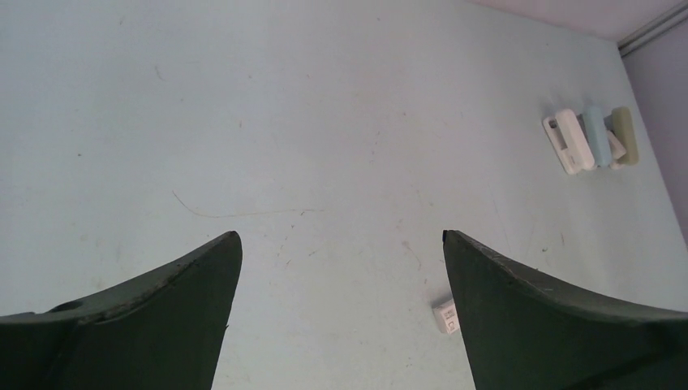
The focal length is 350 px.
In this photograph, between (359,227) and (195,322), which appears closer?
(195,322)

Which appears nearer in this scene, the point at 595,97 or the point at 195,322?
the point at 195,322

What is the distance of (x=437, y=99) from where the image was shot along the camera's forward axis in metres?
0.532

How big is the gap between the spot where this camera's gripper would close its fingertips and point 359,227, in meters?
0.280

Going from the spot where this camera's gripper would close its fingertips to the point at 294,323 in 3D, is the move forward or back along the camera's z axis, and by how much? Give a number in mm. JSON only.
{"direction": "forward", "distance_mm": 220}

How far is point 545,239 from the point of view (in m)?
0.531

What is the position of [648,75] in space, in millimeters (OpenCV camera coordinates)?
(658, -263, 751)

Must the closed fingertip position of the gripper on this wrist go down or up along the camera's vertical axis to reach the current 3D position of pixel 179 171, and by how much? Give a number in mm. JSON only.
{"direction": "up", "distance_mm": 45}

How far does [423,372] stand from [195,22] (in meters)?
0.504

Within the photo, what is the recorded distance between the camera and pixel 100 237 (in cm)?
33.0

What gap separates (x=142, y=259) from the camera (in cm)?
33.7

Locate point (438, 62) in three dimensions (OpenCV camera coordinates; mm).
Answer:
(148, -213, 556)

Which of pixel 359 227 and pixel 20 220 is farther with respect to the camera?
pixel 359 227

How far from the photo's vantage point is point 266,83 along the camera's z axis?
0.438 m

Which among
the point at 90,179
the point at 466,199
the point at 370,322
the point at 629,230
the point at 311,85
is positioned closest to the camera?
the point at 90,179

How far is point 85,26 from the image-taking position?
1.248 ft

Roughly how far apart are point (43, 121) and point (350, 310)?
0.370 m

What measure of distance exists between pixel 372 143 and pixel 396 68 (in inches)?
5.38

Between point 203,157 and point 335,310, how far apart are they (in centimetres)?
22.5

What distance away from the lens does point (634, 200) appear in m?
0.635

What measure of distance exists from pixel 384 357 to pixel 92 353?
376 mm

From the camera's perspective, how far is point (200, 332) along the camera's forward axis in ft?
0.351

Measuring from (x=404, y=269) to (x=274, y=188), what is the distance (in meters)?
0.187

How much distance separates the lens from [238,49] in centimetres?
43.8

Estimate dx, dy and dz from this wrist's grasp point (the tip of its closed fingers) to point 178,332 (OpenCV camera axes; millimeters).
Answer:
(-44, 19, -56)

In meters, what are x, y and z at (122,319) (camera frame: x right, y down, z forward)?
(-0.045, 0.025, 0.070)

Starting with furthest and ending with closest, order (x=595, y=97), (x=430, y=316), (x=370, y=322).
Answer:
1. (x=595, y=97)
2. (x=430, y=316)
3. (x=370, y=322)
